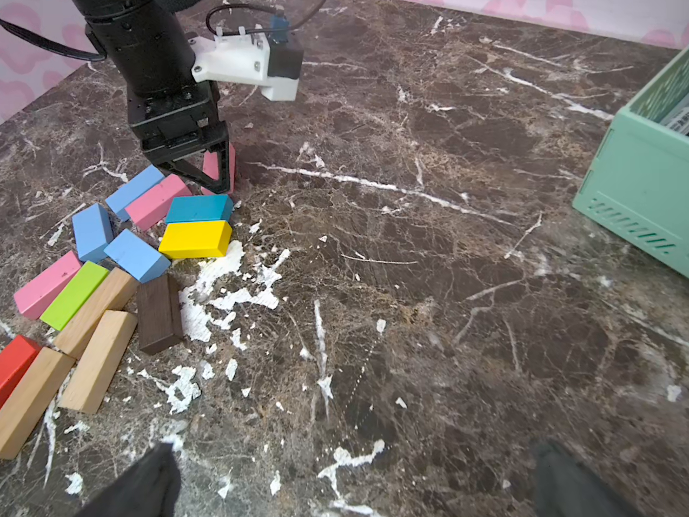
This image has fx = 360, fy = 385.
* **the teal block @ 198,207 L-R distance from jaws:** 16 centimeters left
* **the yellow block @ 196,239 distance along gripper axis:** 25 centimeters
* **the yellow block @ 196,239 side relative to gripper (left/right):** left
* **camera range to the teal block @ 198,207:** 36 centimeters
